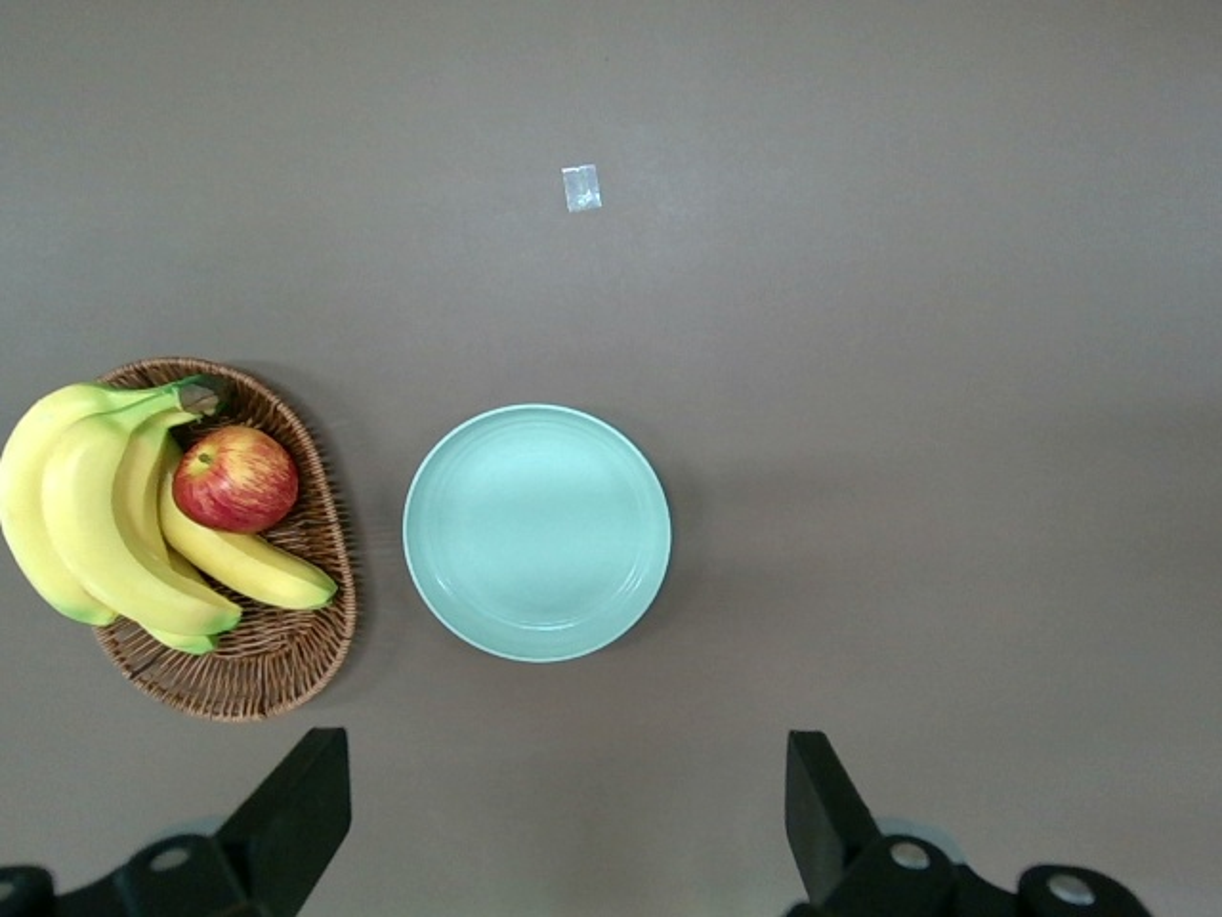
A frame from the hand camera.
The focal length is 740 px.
To touch the small tag located at [583, 188] and then the red-yellow apple, should the gripper travel to the right or left?
left
If the wrist turned the camera toward the red-yellow apple, would it be turning right or left?
left
Is a left pan the correct fix for the wicker basket located at [270, 671] being off-centre?
yes
Scanning upward from the bottom edge of the image, which of the small tag located at [583, 188] or the red-yellow apple do you hit first?
the red-yellow apple
To blur out the part of the wicker basket located at [270, 671] for privacy, which half of the image can stay sharp, left or right?
right
